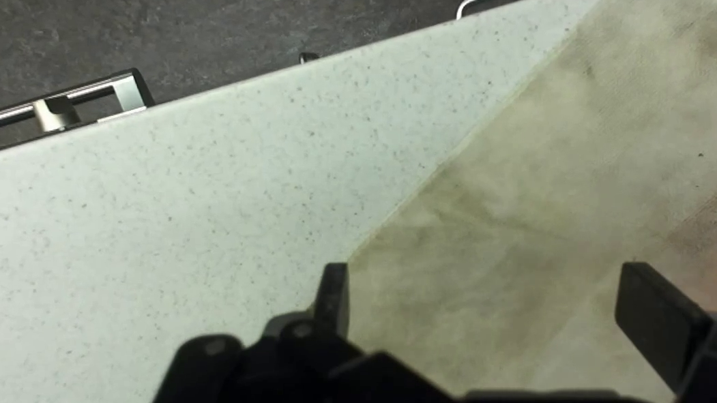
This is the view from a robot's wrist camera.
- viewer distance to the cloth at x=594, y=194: 28 cm.
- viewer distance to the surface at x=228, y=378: 10 cm.
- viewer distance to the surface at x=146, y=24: 114 cm.
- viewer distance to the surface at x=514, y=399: 9 cm.
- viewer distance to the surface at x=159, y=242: 31 cm.
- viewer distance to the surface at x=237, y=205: 30 cm.
